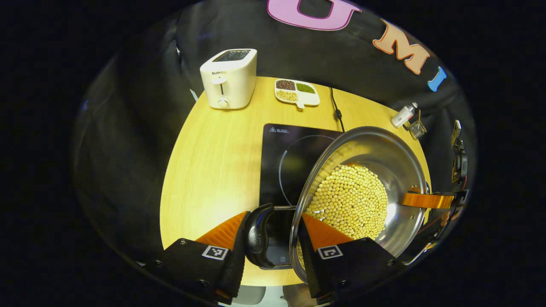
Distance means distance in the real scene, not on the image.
So how far is point column 272, row 236 from point column 174, row 199? -> 0.228 m.
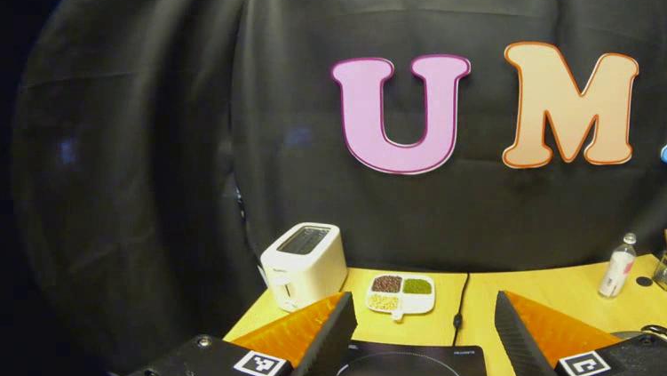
So how far is point column 558, row 220 from point column 341, row 133? -> 0.570 m.
